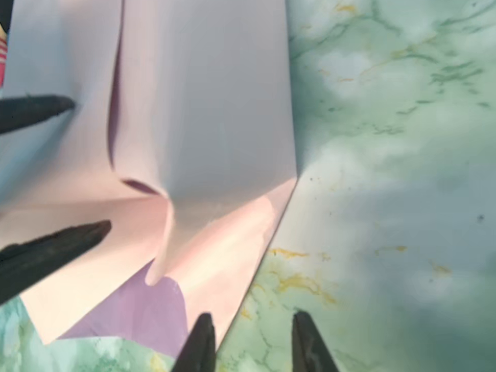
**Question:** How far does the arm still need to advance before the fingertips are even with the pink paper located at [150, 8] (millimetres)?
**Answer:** About 37 mm

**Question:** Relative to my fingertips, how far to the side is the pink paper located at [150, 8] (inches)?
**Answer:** Left: 1.0 in

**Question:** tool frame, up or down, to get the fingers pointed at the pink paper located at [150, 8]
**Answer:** Up

